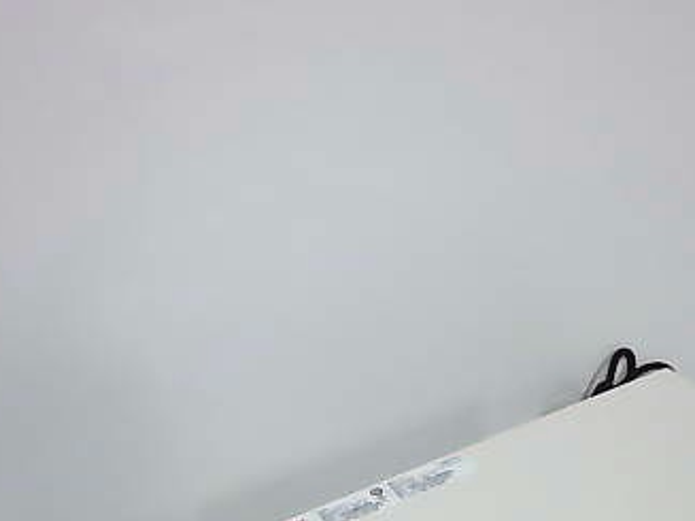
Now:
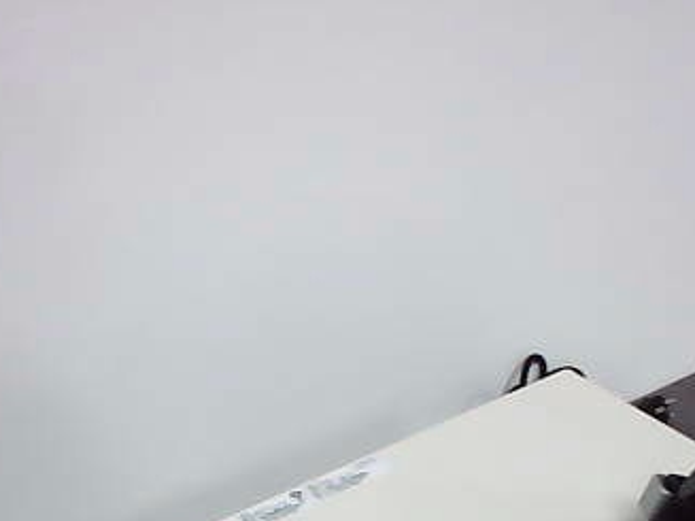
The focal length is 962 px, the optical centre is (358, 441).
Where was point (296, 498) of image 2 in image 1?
[377, 496]
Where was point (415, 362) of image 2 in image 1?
[497, 353]
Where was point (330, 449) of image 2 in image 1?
[405, 441]
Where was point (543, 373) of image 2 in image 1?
[632, 368]
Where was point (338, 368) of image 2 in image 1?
[418, 358]
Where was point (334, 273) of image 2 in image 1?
[419, 258]
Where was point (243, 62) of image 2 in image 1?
[336, 33]
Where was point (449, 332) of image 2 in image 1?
[535, 323]
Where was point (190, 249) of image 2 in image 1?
[272, 230]
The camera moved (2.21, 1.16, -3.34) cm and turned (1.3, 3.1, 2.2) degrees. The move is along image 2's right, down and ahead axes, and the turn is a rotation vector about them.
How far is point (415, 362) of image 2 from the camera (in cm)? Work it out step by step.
In image 1: (497, 353)
Lens distortion: small
With the camera's turn undone = (497, 353) rotated by (-1.3, -3.1, -2.2) degrees = (441, 371)
Disparity in x = 441 - 415 = 26 px
Pixels from centre = 441 - 358 = 83 px
Depth = (focal length * move right - pixels from centre * move ahead) / disparity = (962 * 2.21 - 83 * (-3.34)) / 26 = (2126.02 - (-277.22)) / 26 = 2403.24 / 26 = 92.4 cm
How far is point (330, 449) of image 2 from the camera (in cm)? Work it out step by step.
In image 1: (405, 441)
Lens distortion: small
With the camera's turn undone = (405, 441) rotated by (-1.3, -3.1, -2.2) degrees = (353, 462)
Disparity in x = 353 - 330 = 23 px
Pixels from centre = 353 - 358 = -5 px
Depth = (focal length * move right - pixels from centre * move ahead) / disparity = (962 * 2.21 - (-5) * (-3.34)) / 23 = (2126.02 - 16.7) / 23 = 2109.32 / 23 = 91.7 cm
